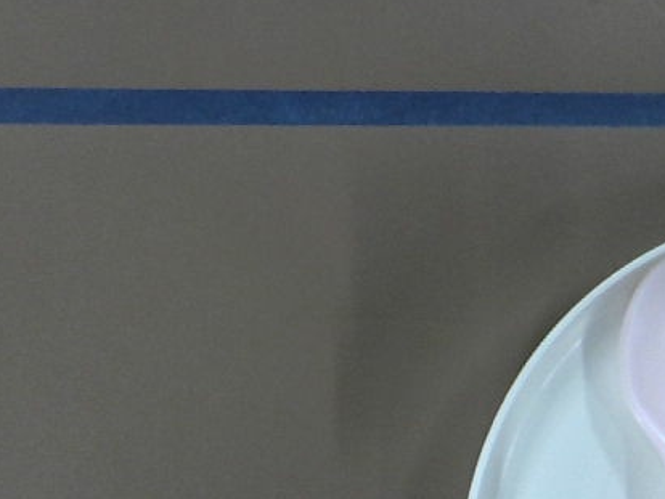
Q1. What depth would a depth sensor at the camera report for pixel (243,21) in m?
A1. 0.216 metres.

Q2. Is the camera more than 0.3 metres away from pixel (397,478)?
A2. No.

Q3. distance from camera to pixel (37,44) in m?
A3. 0.216 metres.

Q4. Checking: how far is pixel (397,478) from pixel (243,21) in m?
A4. 0.132 metres.

